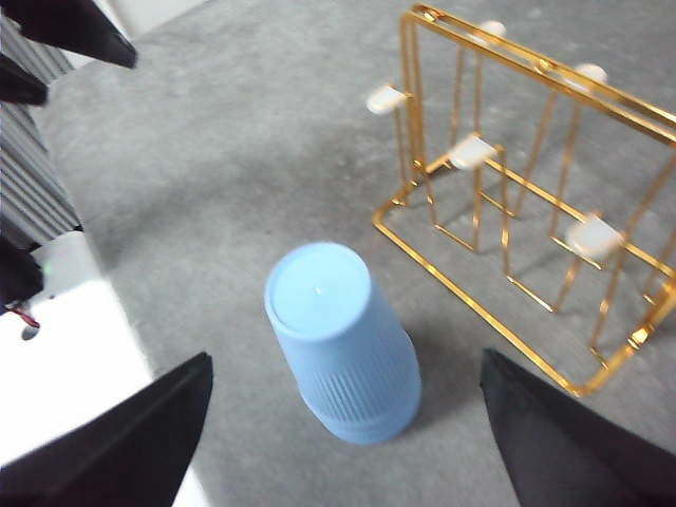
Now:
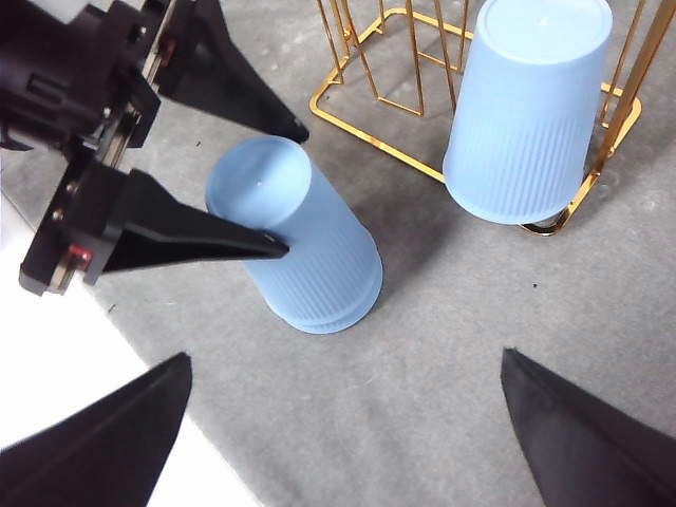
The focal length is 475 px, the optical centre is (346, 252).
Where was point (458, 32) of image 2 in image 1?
[519, 180]
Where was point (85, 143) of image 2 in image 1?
moved
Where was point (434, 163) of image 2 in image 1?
[479, 298]
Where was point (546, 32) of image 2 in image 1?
[600, 235]
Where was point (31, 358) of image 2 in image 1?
[74, 403]
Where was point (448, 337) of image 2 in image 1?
[467, 476]
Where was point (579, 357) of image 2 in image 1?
out of view
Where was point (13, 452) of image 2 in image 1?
on the gripper
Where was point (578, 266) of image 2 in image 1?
hidden
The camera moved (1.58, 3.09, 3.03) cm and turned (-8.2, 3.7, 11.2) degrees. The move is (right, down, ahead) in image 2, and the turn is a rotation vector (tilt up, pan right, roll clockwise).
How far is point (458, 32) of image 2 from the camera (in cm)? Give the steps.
Same point in image 1: (519, 180)
Lens distortion: small
With the camera's turn undone = (519, 180) rotated by (8.2, -3.7, -11.2) degrees = (467, 81)
Shift in y = 81 − 32 = 49 px
Pixels from centre = 81 − 252 = -171 px
Depth = (focal length × move down − pixels from centre × move ahead) / shift = (475 × 3.09 − (-171) × 3.03) / 49 = (1467.75 − (-518.13)) / 49 = 1985.88 / 49 = 40.5 cm
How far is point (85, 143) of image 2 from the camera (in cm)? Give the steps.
Same point in image 1: it moved, so can't triangulate
Depth ≈ 19.2 cm
